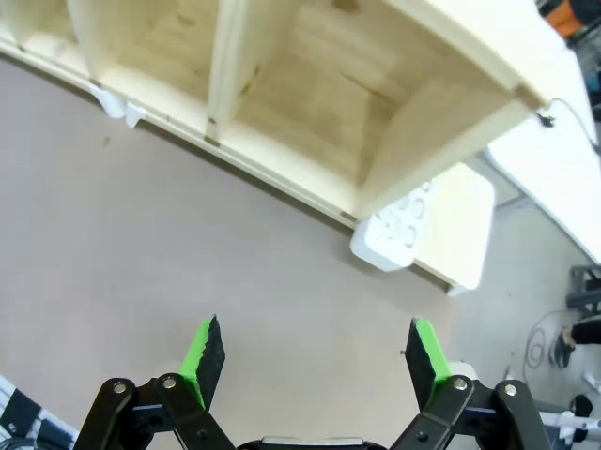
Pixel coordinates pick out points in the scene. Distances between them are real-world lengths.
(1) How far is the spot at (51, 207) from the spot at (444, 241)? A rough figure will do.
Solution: It's about 55 cm.
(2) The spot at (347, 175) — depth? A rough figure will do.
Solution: About 42 cm from the camera.
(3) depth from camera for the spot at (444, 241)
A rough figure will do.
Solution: Approximately 46 cm.
